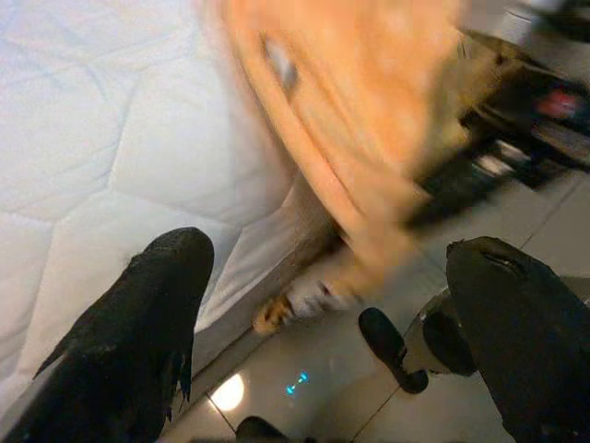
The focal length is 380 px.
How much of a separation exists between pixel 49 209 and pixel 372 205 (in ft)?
0.59

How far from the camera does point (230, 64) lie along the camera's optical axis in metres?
0.25

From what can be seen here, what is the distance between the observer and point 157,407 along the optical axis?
6.8 centimetres

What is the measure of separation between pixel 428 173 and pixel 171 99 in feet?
0.53

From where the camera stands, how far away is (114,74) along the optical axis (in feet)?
0.76

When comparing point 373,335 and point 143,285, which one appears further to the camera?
point 373,335

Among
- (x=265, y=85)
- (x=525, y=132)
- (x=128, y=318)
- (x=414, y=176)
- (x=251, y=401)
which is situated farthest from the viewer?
(x=251, y=401)

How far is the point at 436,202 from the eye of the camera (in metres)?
0.20

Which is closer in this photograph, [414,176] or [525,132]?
[525,132]

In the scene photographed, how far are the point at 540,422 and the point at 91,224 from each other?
21.5 cm

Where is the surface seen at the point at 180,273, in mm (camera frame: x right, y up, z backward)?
(-25, -11, -79)

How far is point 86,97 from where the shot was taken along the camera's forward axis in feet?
0.73

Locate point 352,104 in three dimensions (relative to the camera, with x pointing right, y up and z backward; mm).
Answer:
(32, 71, -225)

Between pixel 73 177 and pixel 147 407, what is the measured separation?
18.5 centimetres

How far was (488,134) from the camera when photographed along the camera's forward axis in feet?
0.60

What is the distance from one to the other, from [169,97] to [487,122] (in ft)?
0.60

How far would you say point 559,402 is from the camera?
0.06m

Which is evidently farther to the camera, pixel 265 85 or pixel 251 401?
pixel 251 401

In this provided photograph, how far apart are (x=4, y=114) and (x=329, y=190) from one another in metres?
0.19

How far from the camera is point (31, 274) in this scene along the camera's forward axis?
196mm

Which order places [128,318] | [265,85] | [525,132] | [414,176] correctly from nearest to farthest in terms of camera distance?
[128,318] < [525,132] < [414,176] < [265,85]

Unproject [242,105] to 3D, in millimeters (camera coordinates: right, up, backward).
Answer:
(-37, 76, -245)

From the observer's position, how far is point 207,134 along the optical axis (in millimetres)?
235
